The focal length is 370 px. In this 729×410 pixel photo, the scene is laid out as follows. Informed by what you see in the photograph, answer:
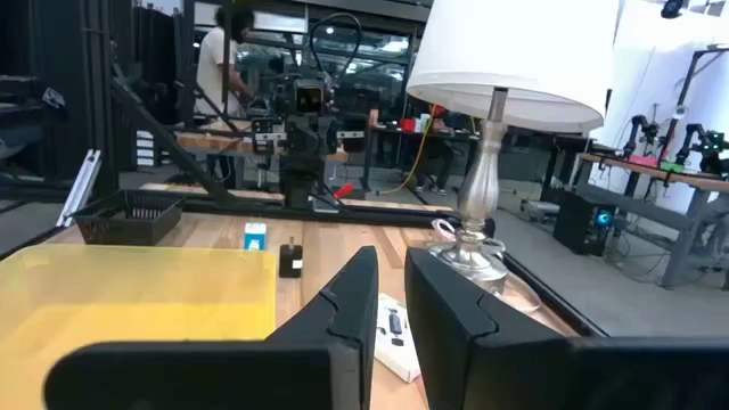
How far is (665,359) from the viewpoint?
1.43 inches

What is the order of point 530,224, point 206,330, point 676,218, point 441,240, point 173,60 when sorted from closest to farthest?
point 206,330, point 441,240, point 676,218, point 173,60, point 530,224

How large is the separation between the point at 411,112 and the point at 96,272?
410.4 cm

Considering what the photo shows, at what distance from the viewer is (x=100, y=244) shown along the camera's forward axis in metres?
0.530

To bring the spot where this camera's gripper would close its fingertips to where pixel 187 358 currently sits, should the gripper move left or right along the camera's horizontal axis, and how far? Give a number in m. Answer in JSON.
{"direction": "left", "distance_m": 0.027}

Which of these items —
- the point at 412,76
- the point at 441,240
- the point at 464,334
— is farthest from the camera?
the point at 441,240

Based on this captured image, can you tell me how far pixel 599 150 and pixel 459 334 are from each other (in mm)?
4172

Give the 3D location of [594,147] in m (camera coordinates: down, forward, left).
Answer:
(-0.551, 3.617, -2.271)

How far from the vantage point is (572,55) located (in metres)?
0.391

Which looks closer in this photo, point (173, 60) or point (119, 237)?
point (119, 237)

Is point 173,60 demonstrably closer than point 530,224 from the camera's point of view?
Yes

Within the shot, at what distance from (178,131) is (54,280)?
1.502 metres

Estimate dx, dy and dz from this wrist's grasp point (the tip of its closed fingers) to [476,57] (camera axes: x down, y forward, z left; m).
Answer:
(-0.179, 0.298, -0.115)

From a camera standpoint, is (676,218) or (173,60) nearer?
(676,218)

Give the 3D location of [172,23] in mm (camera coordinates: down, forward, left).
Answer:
(-1564, 3197, 1644)

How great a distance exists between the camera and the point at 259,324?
0.412 metres

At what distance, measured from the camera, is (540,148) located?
188.14 inches

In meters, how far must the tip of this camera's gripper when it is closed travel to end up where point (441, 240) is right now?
0.581

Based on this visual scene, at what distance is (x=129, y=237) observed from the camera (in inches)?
20.42

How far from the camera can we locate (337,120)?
2.116 feet

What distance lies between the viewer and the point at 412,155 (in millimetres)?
4537

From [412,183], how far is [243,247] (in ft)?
13.083

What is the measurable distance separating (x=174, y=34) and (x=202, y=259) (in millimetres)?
3466

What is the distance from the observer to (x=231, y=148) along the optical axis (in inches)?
67.24

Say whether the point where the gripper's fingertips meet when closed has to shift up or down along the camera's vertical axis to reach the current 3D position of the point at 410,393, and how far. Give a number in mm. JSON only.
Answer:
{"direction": "down", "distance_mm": 155}

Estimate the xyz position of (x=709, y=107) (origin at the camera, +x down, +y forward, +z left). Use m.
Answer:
(-0.892, 3.426, -3.226)

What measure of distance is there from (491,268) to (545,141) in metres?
4.811
